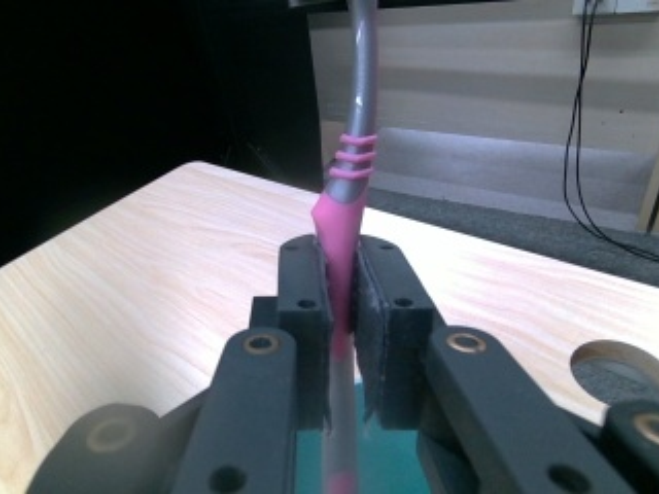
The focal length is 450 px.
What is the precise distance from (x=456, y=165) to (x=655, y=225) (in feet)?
1.904

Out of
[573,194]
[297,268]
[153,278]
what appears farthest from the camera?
[573,194]

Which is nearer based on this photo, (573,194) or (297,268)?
(297,268)

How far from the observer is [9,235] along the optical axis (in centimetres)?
86.4

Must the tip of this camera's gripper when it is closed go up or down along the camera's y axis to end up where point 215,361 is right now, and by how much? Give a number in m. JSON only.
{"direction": "down", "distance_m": 0.076}

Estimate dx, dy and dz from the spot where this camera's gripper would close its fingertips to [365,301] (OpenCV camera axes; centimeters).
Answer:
(0.7, 0.2, -2.3)

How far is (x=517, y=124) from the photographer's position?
1.338 meters

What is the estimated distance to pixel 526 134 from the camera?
1341 mm

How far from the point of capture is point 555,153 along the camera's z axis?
136.7 centimetres

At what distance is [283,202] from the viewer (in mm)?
495

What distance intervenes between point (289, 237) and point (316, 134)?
3.286ft

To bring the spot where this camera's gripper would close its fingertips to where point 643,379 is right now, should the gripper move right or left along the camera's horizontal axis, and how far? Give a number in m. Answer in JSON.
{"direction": "right", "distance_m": 0.190}

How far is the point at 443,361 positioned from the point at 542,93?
138.0 cm

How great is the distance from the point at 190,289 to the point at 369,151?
0.337 metres

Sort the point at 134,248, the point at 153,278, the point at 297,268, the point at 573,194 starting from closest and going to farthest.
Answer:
1. the point at 297,268
2. the point at 153,278
3. the point at 134,248
4. the point at 573,194

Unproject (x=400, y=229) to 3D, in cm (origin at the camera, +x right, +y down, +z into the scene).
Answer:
(6.4, -1.6, 41.8)

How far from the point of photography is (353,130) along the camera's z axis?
94 millimetres

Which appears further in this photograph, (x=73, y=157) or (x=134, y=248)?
(x=73, y=157)

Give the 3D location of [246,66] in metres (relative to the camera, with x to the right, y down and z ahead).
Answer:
(-0.229, -0.492, 1.204)

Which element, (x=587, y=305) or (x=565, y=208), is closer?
(x=587, y=305)

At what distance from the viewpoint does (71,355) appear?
35.2 cm

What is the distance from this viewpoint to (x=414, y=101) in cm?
148.8

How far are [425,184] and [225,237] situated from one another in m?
1.314

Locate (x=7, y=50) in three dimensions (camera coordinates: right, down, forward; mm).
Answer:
(-619, -378, 806)

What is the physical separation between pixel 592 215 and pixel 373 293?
1.505m

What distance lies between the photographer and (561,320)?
12.17 inches

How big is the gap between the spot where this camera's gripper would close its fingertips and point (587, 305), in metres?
0.269
